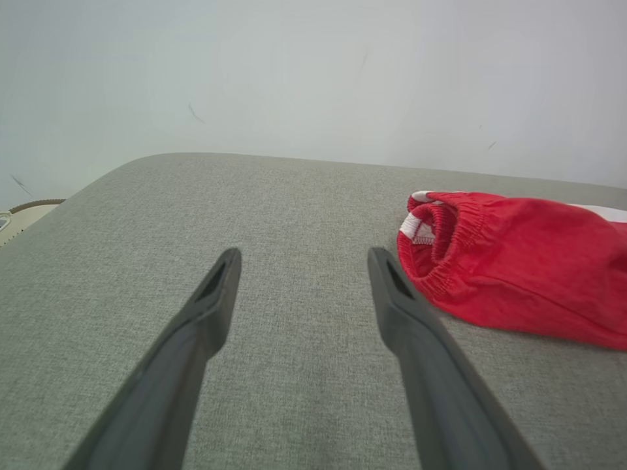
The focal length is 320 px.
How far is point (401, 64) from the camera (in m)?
0.51
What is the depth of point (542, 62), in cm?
49.3
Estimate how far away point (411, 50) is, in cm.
50.1
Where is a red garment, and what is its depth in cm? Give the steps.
Location: (537, 268)
Opposite edges: (551, 335), (572, 205)
Size in pixels = √((572 - 551)² + (335 - 205)²) = 132 px
True size ≈ 8.4 cm
Distance from the camera = focal length × true size / size in pixels = 320 × 8.4 / 132 = 20.4 cm
